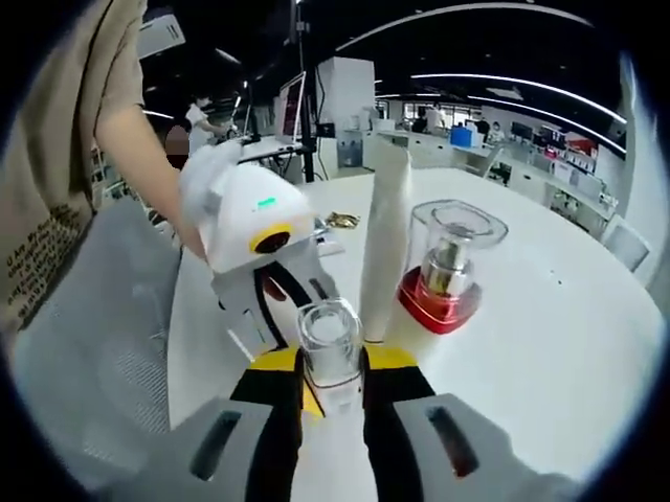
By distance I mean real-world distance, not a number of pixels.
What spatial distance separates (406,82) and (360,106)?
1.797 metres

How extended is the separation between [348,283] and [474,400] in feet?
0.707

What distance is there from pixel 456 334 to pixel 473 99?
5630 millimetres

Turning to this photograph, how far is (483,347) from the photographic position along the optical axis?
0.187 metres

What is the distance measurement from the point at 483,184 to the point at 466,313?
36.23 inches

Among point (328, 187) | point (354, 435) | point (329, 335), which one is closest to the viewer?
point (329, 335)

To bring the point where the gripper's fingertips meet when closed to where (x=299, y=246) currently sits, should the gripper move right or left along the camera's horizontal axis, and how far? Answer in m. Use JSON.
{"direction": "left", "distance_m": 0.036}

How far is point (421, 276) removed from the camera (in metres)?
0.100

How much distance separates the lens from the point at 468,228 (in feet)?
0.248

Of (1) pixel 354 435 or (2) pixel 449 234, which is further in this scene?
(1) pixel 354 435

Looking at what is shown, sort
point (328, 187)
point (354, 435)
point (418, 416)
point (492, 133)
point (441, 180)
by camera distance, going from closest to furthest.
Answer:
point (418, 416) → point (354, 435) → point (328, 187) → point (441, 180) → point (492, 133)

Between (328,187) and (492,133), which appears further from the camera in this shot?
(492,133)

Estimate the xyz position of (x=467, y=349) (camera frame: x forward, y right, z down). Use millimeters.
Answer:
(190, 147, 108)

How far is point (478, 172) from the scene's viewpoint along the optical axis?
1803 mm

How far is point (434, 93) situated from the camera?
3.830m

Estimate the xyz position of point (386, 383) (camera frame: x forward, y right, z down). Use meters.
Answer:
(0.075, 0.022, 0.053)

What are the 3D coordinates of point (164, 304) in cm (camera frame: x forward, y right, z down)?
(26.9, -26.6, 8.6)

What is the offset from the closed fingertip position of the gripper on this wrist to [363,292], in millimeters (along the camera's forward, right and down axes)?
(30, 11, -25)

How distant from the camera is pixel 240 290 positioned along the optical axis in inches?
5.87

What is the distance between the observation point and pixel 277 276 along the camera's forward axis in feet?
0.543

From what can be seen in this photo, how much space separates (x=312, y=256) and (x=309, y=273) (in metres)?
0.014

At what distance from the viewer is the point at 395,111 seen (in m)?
4.555

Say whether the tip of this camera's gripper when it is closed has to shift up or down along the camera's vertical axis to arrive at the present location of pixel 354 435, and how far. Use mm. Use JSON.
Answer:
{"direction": "down", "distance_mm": 96}

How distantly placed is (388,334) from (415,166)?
3.065m

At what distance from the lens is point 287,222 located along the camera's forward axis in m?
0.116

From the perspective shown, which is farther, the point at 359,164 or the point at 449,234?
the point at 359,164

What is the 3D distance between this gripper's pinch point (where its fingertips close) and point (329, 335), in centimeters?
3.5
